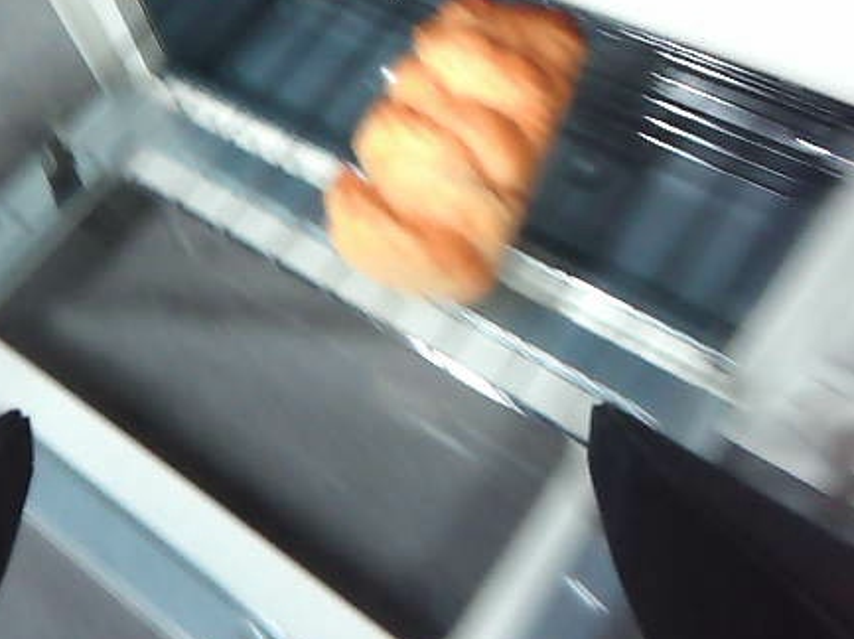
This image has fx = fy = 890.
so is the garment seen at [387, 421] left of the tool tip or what Not in this picture
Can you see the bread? Yes
